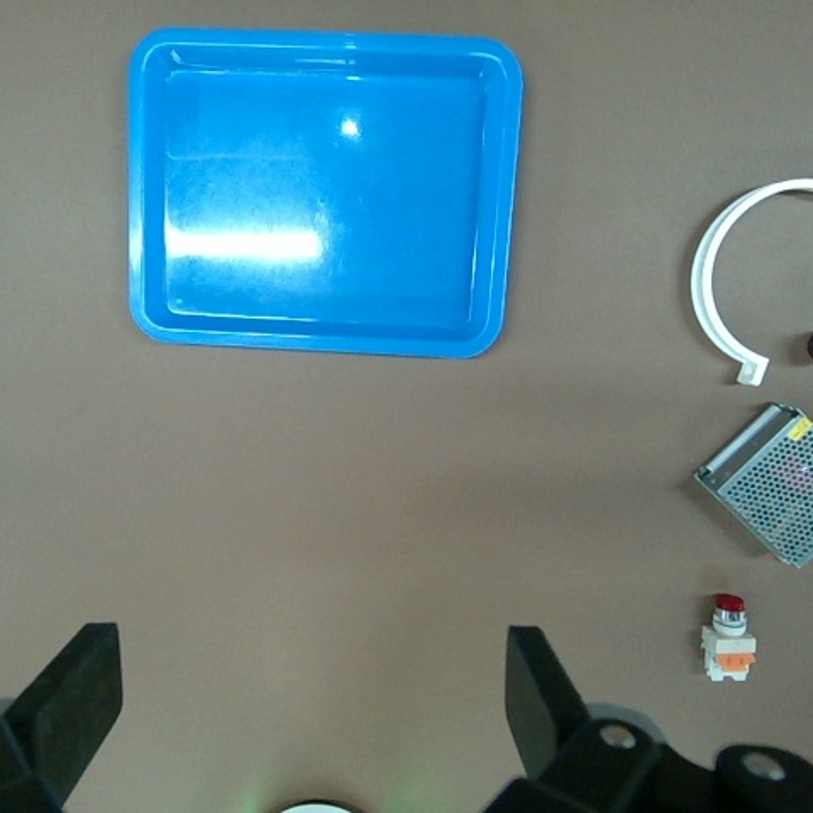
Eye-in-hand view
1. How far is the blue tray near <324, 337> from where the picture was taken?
around 58.7cm
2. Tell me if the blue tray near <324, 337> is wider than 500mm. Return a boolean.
false
